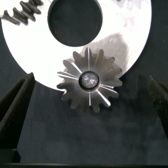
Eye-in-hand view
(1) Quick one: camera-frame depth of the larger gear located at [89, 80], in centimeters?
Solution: 12 cm.
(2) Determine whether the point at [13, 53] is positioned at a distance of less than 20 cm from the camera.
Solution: Yes.
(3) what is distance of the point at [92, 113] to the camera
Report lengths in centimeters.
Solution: 16 cm.
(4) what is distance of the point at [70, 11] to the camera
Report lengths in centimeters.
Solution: 15 cm.
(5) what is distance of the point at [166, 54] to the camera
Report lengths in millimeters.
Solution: 153 mm.
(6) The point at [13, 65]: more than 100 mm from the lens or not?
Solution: Yes.
